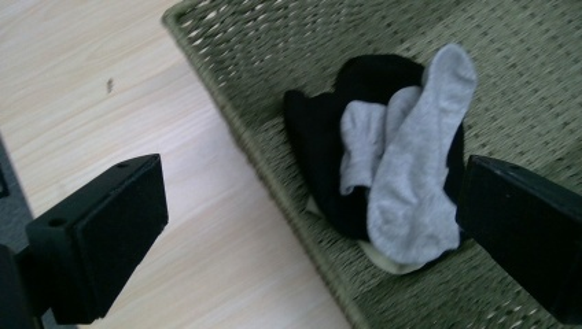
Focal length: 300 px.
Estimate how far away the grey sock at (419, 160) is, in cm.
21.8
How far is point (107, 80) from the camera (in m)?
0.295
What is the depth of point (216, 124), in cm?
28.3
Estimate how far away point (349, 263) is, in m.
0.249
